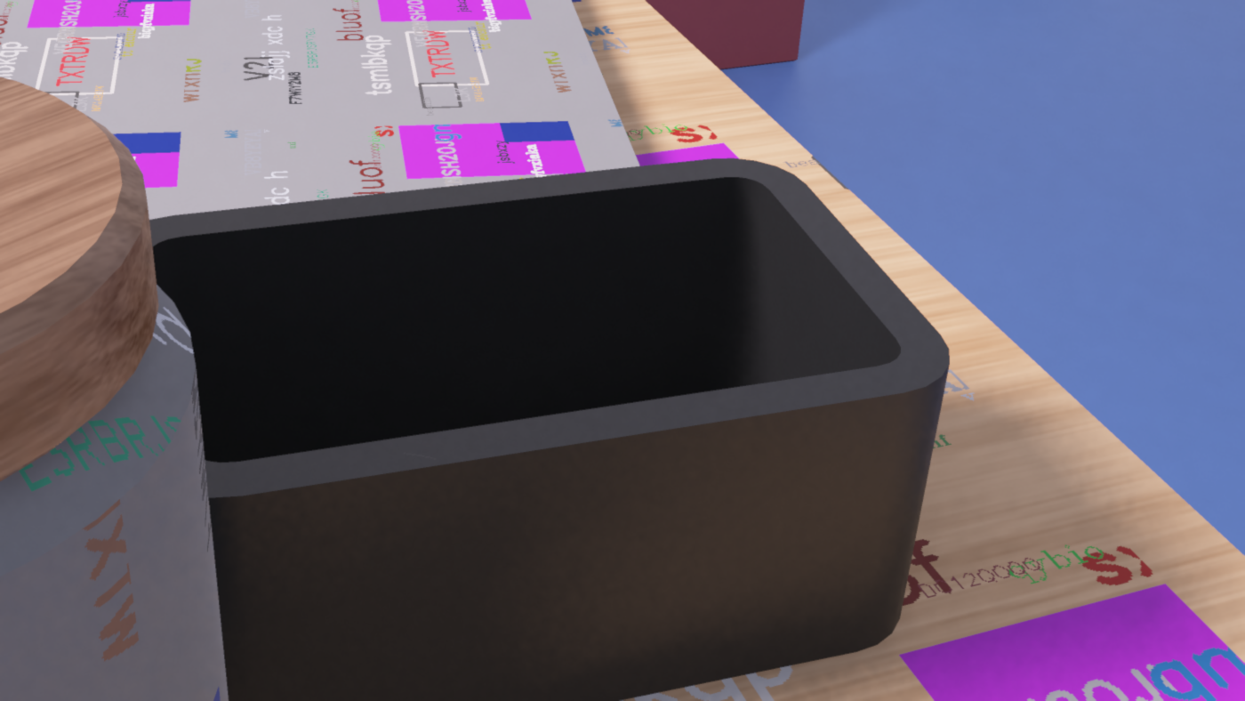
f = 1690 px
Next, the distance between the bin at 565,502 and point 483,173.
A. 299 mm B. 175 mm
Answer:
B. 175 mm
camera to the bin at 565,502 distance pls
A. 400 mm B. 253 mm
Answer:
B. 253 mm
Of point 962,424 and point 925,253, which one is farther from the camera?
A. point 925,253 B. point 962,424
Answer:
A. point 925,253
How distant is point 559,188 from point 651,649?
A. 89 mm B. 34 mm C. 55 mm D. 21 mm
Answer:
A. 89 mm
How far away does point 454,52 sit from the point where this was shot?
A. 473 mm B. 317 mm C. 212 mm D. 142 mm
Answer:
A. 473 mm
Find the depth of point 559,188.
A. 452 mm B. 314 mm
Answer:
B. 314 mm
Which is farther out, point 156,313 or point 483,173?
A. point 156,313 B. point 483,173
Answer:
B. point 483,173
